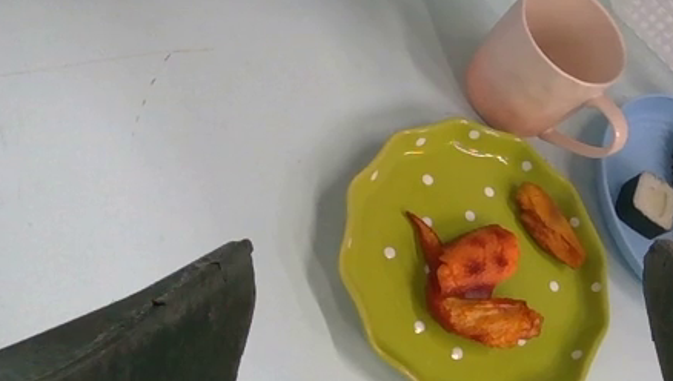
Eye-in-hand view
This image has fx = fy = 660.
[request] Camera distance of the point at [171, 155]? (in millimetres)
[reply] About 396 mm from the camera.
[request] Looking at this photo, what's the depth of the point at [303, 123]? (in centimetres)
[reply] The depth is 43.2 cm.
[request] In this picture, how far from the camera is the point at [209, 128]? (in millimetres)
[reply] The depth is 410 mm.
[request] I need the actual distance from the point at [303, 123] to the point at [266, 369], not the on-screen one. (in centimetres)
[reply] roughly 15.3 cm
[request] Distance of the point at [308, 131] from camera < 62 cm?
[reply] yes
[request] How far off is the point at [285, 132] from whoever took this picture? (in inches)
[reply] I'd estimate 16.7 in.
